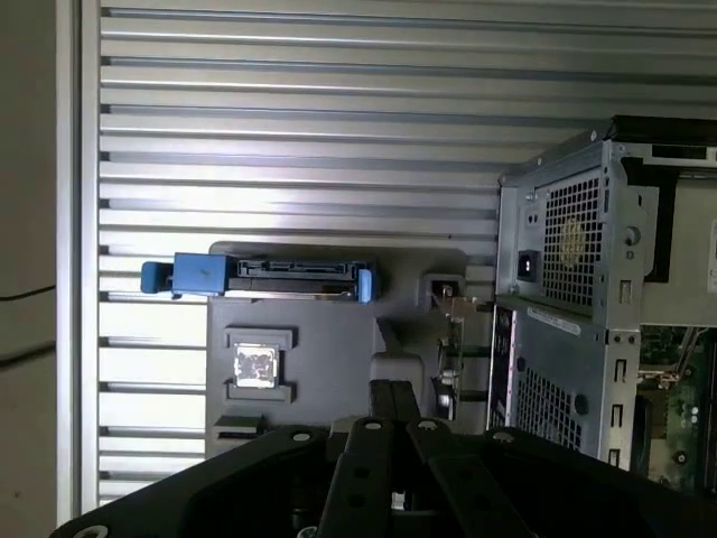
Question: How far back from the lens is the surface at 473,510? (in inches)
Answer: Close to 3.1in.

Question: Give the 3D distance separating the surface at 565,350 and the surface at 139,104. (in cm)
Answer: Best guess: 37.5cm.

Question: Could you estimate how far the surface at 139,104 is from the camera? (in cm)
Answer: Roughly 37.0cm.

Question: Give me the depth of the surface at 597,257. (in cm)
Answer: I'd say 23.1cm.

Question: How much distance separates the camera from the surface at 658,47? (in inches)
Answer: Depth: 14.6in.

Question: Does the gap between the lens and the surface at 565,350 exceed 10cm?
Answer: yes

